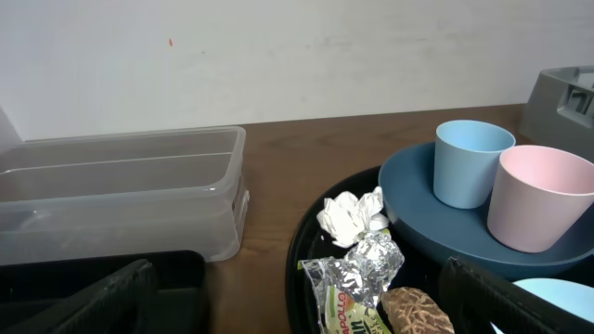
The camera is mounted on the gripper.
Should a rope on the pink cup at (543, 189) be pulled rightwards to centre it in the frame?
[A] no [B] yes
[A]
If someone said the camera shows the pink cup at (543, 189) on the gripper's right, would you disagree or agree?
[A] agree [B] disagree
[A]
